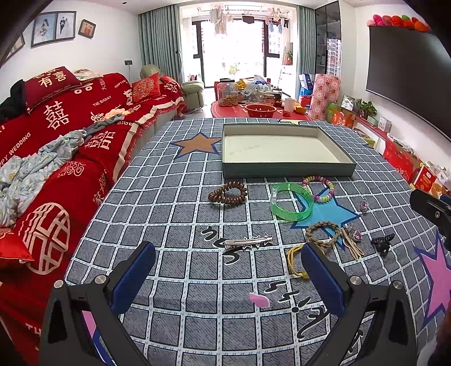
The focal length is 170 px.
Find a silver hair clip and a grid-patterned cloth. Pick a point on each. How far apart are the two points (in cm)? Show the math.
Silver hair clip: at (254, 240), depth ~ 21.6 cm
Grid-patterned cloth: at (191, 313), depth ~ 15.0 cm
Difference in the image plane ~ 9.8 cm
Depth difference = 21.6 - 15.0 = 6.6 cm
Straight-line distance = sqrt(difference in the image plane**2 + depth difference**2) = sqrt(9.8**2 + 6.6**2) = 11.8 cm
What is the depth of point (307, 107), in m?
2.39
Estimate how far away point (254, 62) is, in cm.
366.2
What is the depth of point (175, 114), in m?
2.10
